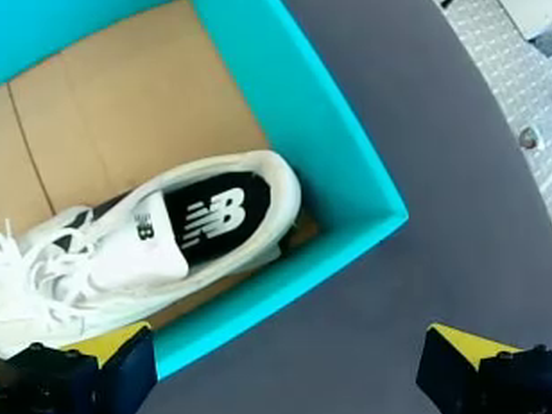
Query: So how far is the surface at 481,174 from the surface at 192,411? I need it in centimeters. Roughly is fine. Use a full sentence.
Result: Measured in 3D, the distance from the surface at 481,174 to the surface at 192,411 is 41 cm.
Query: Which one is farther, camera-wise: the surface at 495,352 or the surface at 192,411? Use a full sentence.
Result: Comparing the surface at 495,352 with the surface at 192,411, the object at greater depth is the surface at 192,411.
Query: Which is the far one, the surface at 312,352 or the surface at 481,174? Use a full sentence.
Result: For the surface at 312,352 versus the surface at 481,174, the deeper object is the surface at 481,174.
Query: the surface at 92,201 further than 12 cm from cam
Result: Yes.
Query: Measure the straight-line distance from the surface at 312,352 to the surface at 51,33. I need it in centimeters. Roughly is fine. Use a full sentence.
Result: As the crow flies, the surface at 312,352 to the surface at 51,33 is 39 cm.
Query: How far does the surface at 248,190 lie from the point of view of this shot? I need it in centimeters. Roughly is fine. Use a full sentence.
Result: In this image, the depth of the surface at 248,190 is roughly 29 cm.
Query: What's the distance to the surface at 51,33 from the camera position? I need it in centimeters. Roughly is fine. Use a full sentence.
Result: The surface at 51,33 has a depth from the camera of 28 cm.
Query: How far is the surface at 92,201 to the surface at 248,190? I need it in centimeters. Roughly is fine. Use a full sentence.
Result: Taking depth into account, the surface at 92,201 and the surface at 248,190 are 14 cm apart.
